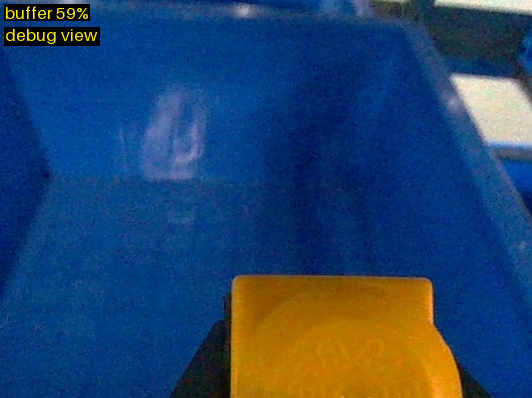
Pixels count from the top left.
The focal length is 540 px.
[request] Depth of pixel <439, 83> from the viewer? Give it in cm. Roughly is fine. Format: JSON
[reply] {"value_cm": 37}
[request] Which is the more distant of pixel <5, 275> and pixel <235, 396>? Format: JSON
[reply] {"value": "pixel <5, 275>"}
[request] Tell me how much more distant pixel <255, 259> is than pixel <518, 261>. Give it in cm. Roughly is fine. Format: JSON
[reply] {"value_cm": 21}
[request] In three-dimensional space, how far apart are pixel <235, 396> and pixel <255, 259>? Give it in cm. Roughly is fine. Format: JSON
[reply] {"value_cm": 38}
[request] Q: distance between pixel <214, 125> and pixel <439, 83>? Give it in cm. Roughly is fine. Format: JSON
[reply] {"value_cm": 20}
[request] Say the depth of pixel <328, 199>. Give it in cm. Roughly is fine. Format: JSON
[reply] {"value_cm": 51}
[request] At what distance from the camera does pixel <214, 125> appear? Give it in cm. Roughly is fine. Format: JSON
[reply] {"value_cm": 48}
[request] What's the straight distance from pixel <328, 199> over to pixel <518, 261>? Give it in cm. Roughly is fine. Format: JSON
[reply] {"value_cm": 27}
